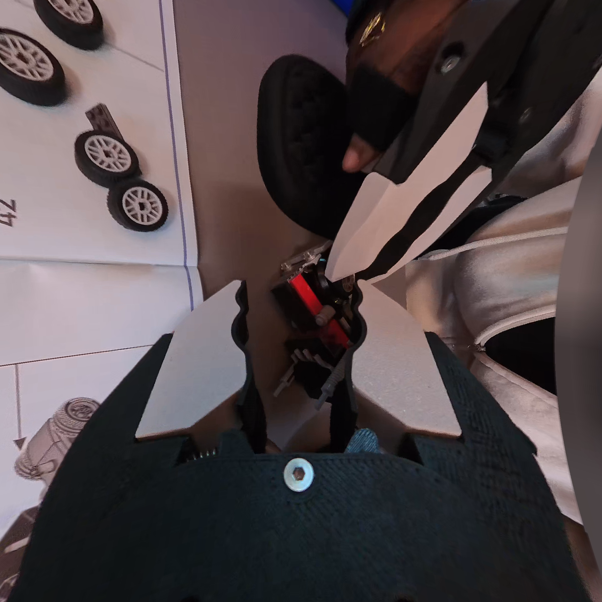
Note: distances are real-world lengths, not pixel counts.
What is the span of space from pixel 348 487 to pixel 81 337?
0.11 metres

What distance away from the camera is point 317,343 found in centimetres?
14.2

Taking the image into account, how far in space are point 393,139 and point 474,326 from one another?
230 millimetres

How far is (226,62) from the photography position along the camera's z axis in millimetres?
155

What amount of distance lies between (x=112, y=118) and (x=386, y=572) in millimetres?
174

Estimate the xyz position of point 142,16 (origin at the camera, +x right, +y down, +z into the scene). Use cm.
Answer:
(-7.9, -14.2, 12.6)

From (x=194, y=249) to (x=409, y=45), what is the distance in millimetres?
127

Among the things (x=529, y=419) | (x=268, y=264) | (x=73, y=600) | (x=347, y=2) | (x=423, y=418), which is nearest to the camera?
(x=73, y=600)

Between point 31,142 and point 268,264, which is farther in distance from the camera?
point 268,264

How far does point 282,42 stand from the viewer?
0.617 feet

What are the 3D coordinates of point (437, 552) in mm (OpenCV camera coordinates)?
(22, 40, 40)

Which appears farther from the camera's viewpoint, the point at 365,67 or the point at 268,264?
the point at 268,264

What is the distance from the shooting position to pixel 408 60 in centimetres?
10.0

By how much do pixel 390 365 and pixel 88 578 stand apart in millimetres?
75

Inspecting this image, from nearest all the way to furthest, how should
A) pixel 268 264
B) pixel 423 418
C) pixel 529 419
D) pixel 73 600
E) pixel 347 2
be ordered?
pixel 73 600 → pixel 423 418 → pixel 268 264 → pixel 529 419 → pixel 347 2

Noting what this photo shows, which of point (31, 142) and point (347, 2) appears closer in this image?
point (31, 142)

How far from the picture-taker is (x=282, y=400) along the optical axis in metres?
0.16

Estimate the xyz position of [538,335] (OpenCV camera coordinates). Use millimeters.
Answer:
(201, 29, 213)

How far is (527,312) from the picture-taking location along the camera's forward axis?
0.21 meters

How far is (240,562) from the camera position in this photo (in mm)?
39

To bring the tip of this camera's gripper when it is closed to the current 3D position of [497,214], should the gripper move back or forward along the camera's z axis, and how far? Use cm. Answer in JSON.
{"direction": "forward", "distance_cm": 17.3}

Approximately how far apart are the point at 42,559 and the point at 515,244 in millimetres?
361

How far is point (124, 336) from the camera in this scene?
0.356ft

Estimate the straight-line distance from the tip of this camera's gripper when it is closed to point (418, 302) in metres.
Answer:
0.24

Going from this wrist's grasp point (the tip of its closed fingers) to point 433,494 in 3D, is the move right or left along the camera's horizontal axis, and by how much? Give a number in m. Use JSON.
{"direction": "right", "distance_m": 0.025}

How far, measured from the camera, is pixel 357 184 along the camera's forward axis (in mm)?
199

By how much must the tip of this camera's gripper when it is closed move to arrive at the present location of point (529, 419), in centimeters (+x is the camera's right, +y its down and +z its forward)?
(19.1, 10.9, 6.6)
